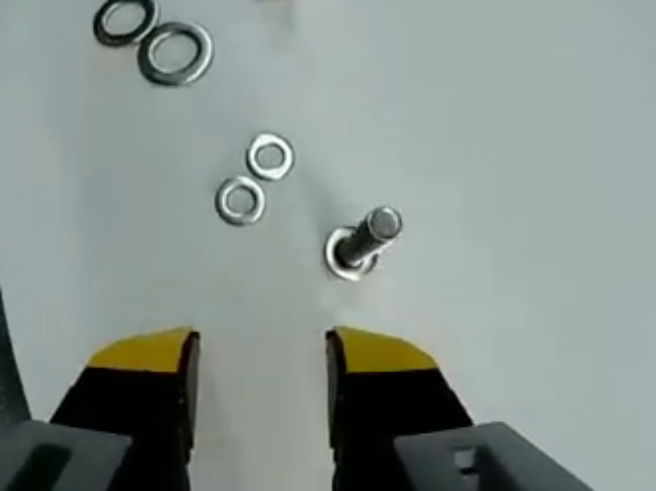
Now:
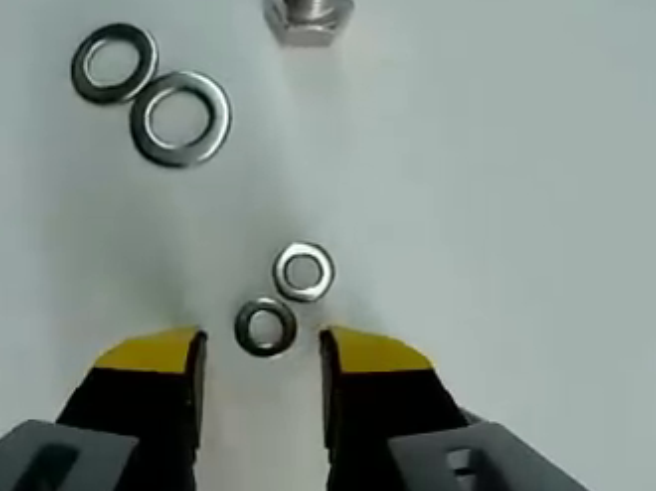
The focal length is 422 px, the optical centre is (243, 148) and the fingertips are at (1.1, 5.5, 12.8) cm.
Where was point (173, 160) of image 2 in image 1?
[170, 80]
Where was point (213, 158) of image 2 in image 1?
[200, 78]
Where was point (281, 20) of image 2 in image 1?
out of view
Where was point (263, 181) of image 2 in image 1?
[239, 94]
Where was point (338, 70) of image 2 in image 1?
[297, 18]
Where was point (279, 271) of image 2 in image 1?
[251, 158]
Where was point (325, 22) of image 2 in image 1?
out of view
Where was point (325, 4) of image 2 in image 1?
out of view
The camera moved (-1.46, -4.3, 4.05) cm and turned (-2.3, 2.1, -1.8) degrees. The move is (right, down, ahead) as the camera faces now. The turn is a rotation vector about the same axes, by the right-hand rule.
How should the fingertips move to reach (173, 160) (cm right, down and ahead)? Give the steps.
In image 1: (170, 80)
Lens distortion: small
With the camera's turn undone = (170, 80) rotated by (2.3, -2.1, 1.8) degrees = (156, 59)
Disparity in y = 59 - 160 = -101 px
Pixels from centre = 59 - 148 = -89 px
Depth = (focal length * move down - pixels from centre * move ahead) / disparity = (422 * (-4.3) - (-89) * 4.05) / (-101) = (-1814.6 - (-360.45)) / (-101) = -1454.15 / (-101) = 14.4 cm
Right of the camera = (x - centre x) * depth / focal length = (173 - 243) * 14.4 / 422 = -2.4 cm
Down from the camera = (y - centre y) * depth / focal length = (160 - 148) * 14.4 / 422 = 0.4 cm
Offset = (right, down, depth) - fingertips = (-2.4, 0.4, 14.4) - (1.1, 5.5, 12.8) = (-3.5, -5.1, 1.6) cm
Would closing now pinch that exact spot? no
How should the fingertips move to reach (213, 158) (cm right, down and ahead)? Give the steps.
In image 1: (200, 78)
Lens distortion: small
With the camera's turn undone = (200, 78) rotated by (2.3, -2.1, 1.8) degrees = (186, 59)
Disparity in y = 59 - 158 = -99 px
Pixels from centre = 59 - 148 = -89 px
Depth = (focal length * move down - pixels from centre * move ahead) / disparity = (422 * (-4.3) - (-89) * 4.05) / (-99) = (-1814.6 - (-360.45)) / (-99) = -1454.15 / (-99) = 14.7 cm
Right of the camera = (x - centre x) * depth / focal length = (213 - 243) * 14.7 / 422 = -1.0 cm
Down from the camera = (y - centre y) * depth / focal length = (158 - 148) * 14.7 / 422 = 0.3 cm
Offset = (right, down, depth) - fingertips = (-1.0, 0.3, 14.7) - (1.1, 5.5, 12.8) = (-2.1, -5.2, 1.9) cm
Would closing now pinch that exact spot? no
